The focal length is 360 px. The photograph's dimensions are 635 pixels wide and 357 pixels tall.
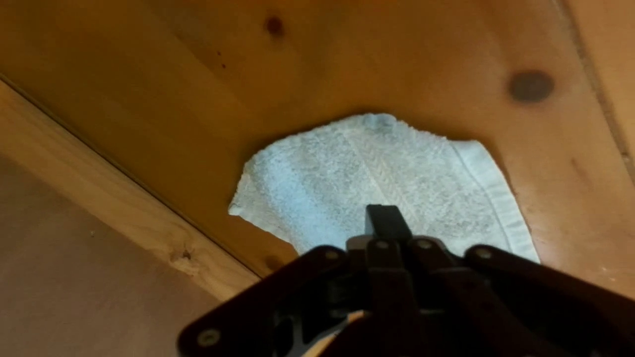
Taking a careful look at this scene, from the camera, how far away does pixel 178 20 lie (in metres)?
0.190

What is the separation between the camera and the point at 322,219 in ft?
0.850

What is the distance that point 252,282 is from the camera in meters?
0.366

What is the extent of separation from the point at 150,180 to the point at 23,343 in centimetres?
13.8

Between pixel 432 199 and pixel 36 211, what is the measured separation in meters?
0.273

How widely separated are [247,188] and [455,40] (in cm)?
17.4

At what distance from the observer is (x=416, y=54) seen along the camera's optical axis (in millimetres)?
168

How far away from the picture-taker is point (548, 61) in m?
0.154

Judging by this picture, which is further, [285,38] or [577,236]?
[577,236]

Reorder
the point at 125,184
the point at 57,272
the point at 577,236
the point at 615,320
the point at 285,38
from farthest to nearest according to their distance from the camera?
the point at 125,184
the point at 57,272
the point at 577,236
the point at 285,38
the point at 615,320

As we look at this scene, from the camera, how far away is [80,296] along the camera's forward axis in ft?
0.862

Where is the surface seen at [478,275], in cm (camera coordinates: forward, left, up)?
(10.2, -4.4, -2.6)

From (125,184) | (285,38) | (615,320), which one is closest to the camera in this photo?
(615,320)

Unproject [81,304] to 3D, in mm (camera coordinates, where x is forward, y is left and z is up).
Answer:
(262, 171, -89)

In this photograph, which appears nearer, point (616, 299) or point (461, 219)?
point (616, 299)

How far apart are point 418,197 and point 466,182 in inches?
1.21

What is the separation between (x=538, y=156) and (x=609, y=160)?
3.1cm

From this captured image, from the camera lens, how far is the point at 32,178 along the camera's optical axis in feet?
0.859

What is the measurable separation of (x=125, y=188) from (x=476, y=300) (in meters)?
0.295

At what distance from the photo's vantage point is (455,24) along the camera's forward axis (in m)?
0.154

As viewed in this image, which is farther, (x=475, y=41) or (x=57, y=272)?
(x=57, y=272)

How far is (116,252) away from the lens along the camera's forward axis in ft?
0.943

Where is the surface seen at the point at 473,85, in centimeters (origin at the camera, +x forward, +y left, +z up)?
(17.1, -7.2, 4.5)
